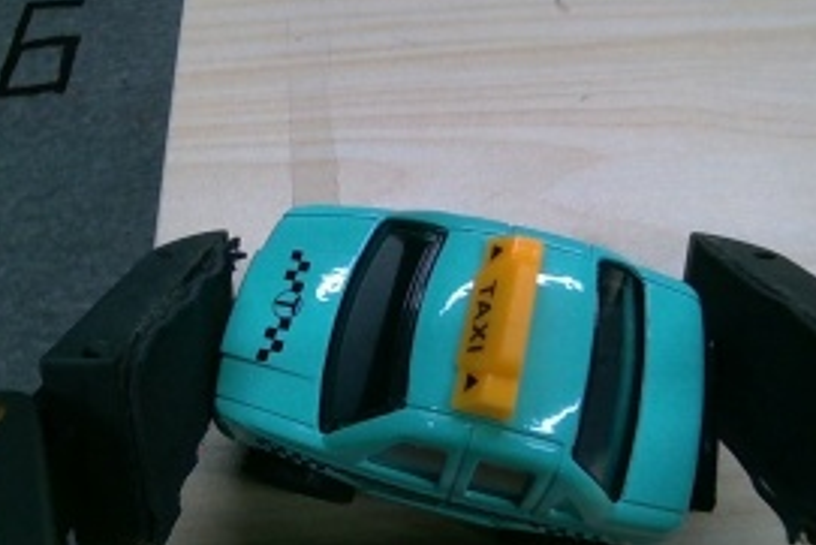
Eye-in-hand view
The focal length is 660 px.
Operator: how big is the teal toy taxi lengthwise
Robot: The estimated length of the teal toy taxi is 56 mm.
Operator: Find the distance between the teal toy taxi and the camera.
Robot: Relative to the camera, the teal toy taxi sits at a depth of 70 mm.
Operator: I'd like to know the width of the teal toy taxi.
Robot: A grasp on the teal toy taxi requires a jaw opening of about 34 mm.
